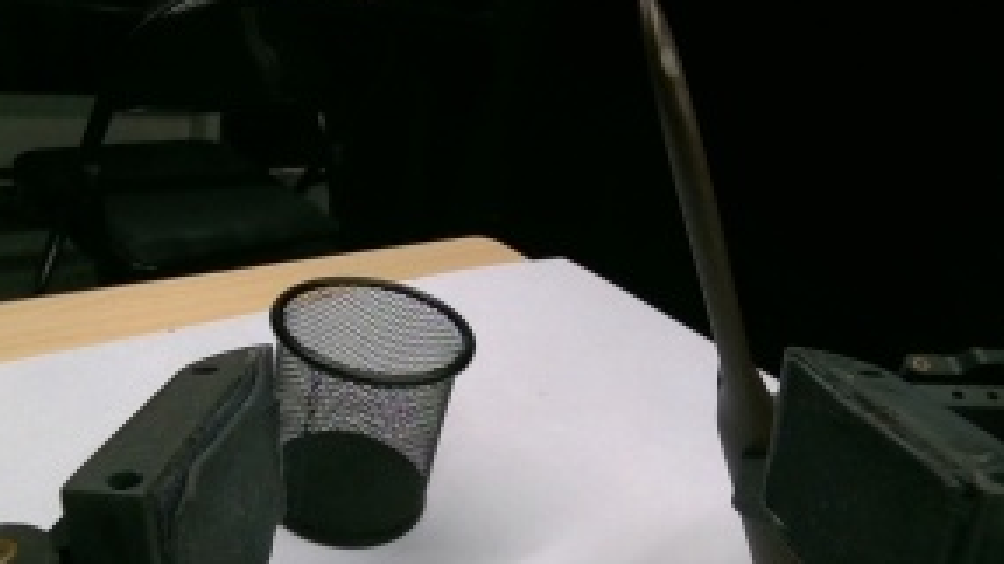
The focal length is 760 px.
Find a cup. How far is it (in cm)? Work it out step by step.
Pixel: (372, 338)
Edge pixels: (372, 278), (372, 544)
Apparent span = 544 − 278 = 266 px
Physical span ≈ 12.8 cm
Depth = focal length × physical span ÷ apparent span = 760 × 12.8 ÷ 266 = 36.6 cm
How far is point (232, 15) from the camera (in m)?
0.902
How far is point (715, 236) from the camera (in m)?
0.170
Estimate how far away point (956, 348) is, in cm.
110.1
